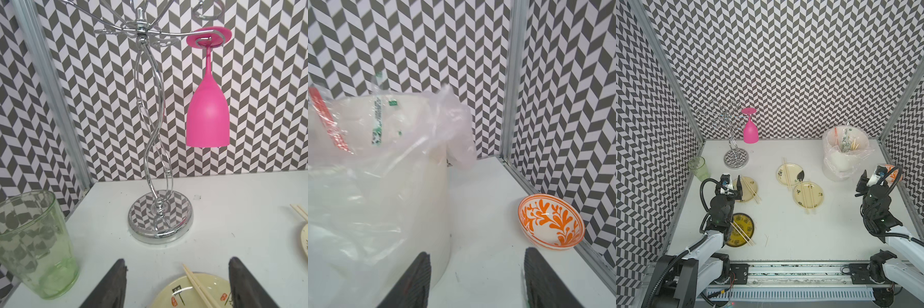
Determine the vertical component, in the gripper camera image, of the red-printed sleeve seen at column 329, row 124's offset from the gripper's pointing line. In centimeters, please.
Up 2.7 centimeters
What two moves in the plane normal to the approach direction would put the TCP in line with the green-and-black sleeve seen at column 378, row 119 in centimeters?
Left 13.2 centimeters, up 2.4 centimeters
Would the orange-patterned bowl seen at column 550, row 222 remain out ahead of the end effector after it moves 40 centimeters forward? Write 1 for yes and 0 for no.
0
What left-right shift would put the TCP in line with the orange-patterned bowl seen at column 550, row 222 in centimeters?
Right 18.3 centimeters
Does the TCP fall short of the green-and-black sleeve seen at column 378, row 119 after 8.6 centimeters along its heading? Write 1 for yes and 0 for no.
1
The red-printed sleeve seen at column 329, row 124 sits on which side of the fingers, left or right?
Left
